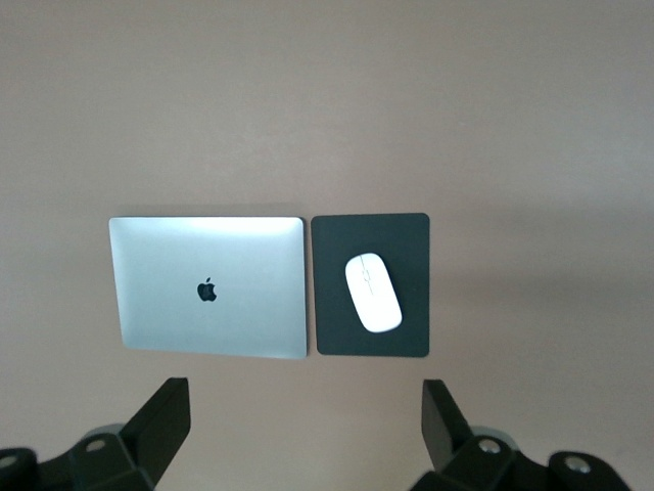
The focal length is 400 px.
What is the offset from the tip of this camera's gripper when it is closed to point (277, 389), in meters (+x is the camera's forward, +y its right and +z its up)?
(0.450, -0.072, -0.154)

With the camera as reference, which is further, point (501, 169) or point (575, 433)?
point (575, 433)

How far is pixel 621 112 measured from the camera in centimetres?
47.9

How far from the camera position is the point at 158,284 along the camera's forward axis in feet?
1.979

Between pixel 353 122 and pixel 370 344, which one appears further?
pixel 370 344

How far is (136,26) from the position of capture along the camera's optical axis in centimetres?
54.6

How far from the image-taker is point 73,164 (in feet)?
1.961

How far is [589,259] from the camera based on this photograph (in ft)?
1.685

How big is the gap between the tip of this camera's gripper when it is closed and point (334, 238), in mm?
401

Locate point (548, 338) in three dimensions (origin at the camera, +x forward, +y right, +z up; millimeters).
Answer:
(540, 299, -121)

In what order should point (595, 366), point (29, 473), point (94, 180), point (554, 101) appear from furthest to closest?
point (94, 180) > point (595, 366) > point (554, 101) > point (29, 473)

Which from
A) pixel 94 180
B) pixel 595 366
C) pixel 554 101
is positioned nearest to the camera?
pixel 554 101

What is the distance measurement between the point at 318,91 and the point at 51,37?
15.74 inches

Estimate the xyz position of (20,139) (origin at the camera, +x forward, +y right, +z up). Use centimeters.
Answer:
(60.3, -47.5, 16.9)

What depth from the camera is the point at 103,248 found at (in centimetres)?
61.5

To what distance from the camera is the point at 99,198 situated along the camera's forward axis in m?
0.601

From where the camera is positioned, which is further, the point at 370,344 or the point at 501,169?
the point at 370,344

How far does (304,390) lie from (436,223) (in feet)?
1.050

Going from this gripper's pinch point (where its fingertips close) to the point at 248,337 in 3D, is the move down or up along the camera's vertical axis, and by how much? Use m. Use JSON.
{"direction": "down", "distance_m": 0.069}

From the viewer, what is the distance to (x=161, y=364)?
2.090 ft

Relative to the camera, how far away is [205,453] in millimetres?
656

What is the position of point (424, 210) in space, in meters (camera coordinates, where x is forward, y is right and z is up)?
(0.534, 0.127, 0.053)

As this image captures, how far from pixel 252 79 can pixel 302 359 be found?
40.7 centimetres

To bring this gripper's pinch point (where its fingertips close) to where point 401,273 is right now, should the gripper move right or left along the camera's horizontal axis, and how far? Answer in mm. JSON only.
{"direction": "right", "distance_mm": 109}

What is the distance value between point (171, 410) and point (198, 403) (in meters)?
0.565

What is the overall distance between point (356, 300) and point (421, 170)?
19.5cm

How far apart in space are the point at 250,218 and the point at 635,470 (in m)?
0.646
